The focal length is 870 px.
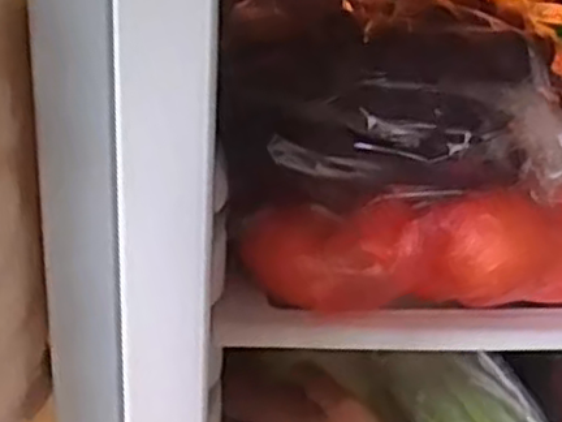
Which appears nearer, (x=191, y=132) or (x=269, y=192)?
(x=191, y=132)

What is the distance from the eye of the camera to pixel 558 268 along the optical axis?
15.73 inches

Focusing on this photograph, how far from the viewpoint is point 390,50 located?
386mm

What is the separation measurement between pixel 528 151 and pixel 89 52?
0.234 meters

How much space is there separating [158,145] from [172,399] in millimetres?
87

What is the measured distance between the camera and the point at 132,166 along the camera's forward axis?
0.248 meters

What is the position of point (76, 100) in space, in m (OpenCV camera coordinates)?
(-0.053, -0.029, 0.238)

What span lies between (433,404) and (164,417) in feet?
0.656

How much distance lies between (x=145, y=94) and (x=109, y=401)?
101mm

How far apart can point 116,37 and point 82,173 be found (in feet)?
0.130

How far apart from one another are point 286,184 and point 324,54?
0.203 ft

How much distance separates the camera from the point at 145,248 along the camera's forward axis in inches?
10.23

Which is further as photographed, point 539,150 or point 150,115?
point 539,150

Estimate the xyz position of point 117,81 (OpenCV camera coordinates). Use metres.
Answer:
(-0.042, -0.034, 0.236)

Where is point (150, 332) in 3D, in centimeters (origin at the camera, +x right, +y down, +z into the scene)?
(-3.9, 3.7, 27.3)

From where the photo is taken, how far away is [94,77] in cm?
23.5

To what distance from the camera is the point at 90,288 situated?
26.2 cm

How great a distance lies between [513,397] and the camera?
17.09 inches

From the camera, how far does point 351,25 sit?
40.5cm

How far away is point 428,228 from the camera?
38.9 cm
